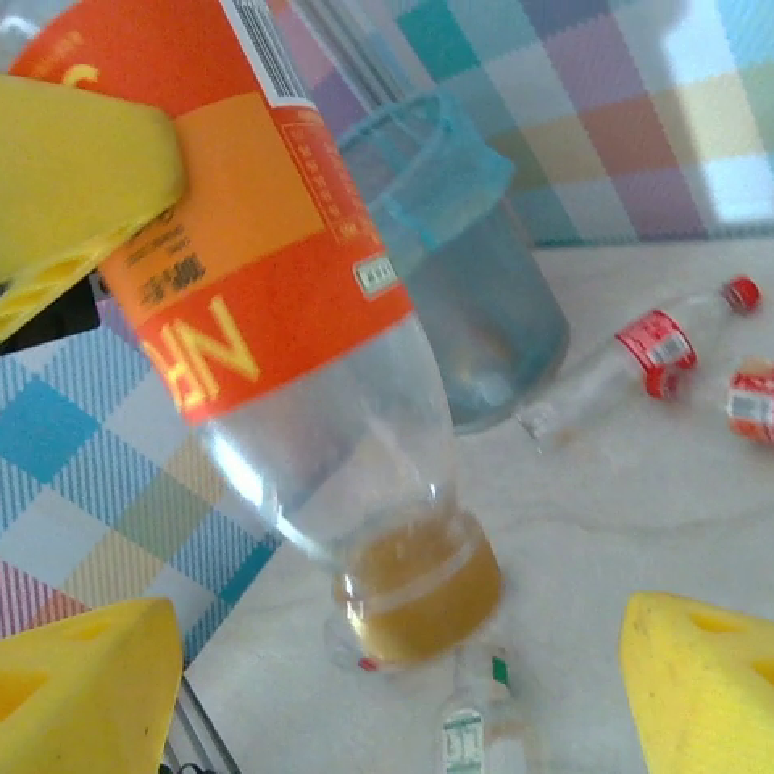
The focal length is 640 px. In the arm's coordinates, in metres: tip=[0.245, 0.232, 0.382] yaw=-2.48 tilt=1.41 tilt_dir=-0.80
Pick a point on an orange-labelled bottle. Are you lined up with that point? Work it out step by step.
Orange-labelled bottle: at (258, 242)
Going straight down, the gripper lands: below the image
Gap right in the image ≈ -0.002 m
Gap up in the image ≈ 0.058 m
Image right, in the arm's axes = (cos(yaw), sin(yaw)) = (cos(-2.48), sin(-2.48)) = (-0.789, -0.614)
Image up, in the arm's axes = (-sin(yaw), cos(yaw)) = (0.614, -0.789)
Move = gap right · image right + gap up · image up = -0.002 · (-0.789, -0.614) + 0.058 · (0.614, -0.789) = (0.037, -0.045) m
Target = tip + move = (0.245, 0.232) + (0.037, -0.045) = (0.282, 0.187) m
Length of the move = √(0.037² + (-0.045)²) = 0.058 m
Lined up (within 0.02 m)? 0.058 ≥ 0.02, so no
